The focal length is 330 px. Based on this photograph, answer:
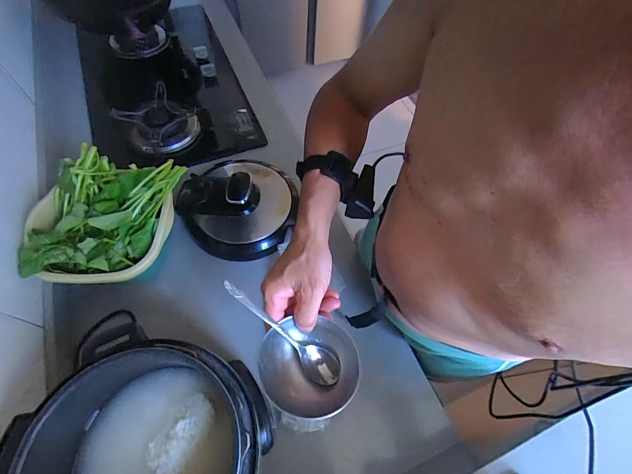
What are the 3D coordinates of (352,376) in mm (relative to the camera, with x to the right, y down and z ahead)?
(42, 162, 377)

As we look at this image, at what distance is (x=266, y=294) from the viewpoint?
14.76 inches

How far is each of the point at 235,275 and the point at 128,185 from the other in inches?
10.71

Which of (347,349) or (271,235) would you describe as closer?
(347,349)

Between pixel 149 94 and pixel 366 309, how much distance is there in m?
0.86

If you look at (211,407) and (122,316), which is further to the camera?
(122,316)

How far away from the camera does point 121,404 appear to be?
0.44 m

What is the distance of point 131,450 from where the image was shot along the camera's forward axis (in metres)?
0.42

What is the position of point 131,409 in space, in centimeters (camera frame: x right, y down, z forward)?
(-25.1, 23.4, 44.2)

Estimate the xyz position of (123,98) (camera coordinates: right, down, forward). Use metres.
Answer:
(-0.551, -0.398, 0.934)

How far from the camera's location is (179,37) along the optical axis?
4.248 ft

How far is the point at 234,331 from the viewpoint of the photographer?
0.64 metres

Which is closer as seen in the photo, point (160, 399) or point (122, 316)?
point (160, 399)

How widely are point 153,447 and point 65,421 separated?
4.42 inches

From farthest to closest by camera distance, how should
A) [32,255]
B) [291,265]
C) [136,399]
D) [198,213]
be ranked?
[198,213], [32,255], [136,399], [291,265]

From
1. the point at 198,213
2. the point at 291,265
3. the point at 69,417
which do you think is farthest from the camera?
the point at 198,213

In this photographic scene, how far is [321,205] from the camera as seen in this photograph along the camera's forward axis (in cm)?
40.1

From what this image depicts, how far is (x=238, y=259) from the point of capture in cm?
71.7

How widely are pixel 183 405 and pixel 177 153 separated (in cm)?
69.3

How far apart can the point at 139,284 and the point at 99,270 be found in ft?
0.24

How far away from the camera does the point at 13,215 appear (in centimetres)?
68.0

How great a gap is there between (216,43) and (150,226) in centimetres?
106.5

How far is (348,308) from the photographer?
0.76 m
